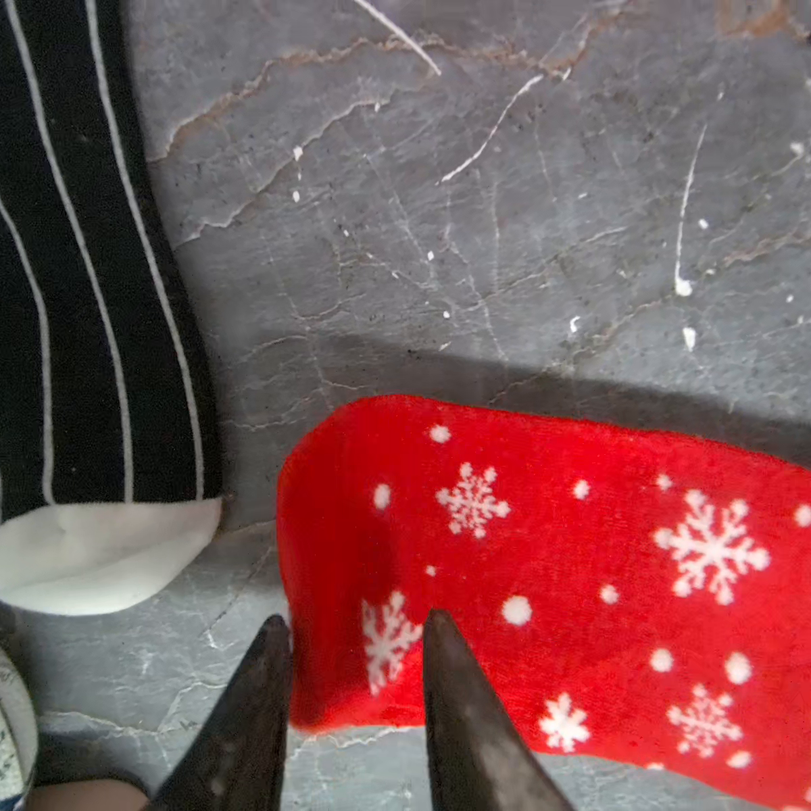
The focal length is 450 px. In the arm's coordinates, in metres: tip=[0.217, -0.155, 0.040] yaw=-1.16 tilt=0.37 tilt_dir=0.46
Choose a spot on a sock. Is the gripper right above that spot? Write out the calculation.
Sock: at (728, 618)
Going straight down, the gripper lands at: (356, 613)
Gap right in the picture ≈ 0.091 m
Gap up in the picture ≈ -0.005 m
Picture right, in the arm's axes = (cos(yaw), sin(yaw)) = (cos(-1.16), sin(-1.16)) = (0.399, -0.917)
Picture up, in the arm's axes = (-sin(yaw), cos(yaw)) = (0.917, 0.399)
Move = gap right × picture right + gap up × picture up = 0.091 × (0.399, -0.917) + (-0.005) × (0.917, 0.399) = (0.032, -0.085) m
New position = tip + move = (0.217, -0.155) + (0.032, -0.085) = (0.249, -0.240) m
Length of the move = √(0.032² + (-0.085)²) = 0.091 m
Lined up (within 0.02 m)? 0.091 ≥ 0.02, so no
